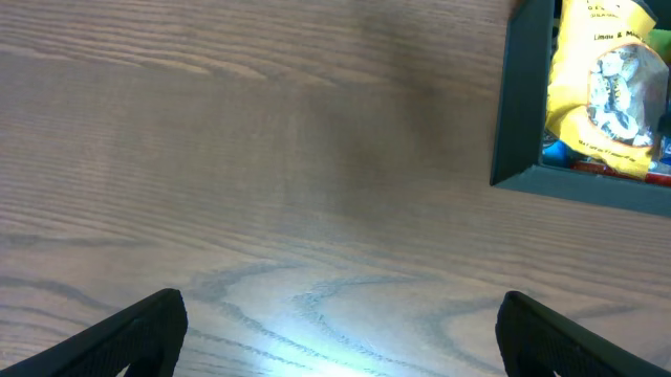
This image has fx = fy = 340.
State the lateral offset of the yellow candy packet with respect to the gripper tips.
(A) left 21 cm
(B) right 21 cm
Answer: (B) right 21 cm
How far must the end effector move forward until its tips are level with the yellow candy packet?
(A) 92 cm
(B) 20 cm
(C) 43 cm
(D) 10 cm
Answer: (B) 20 cm
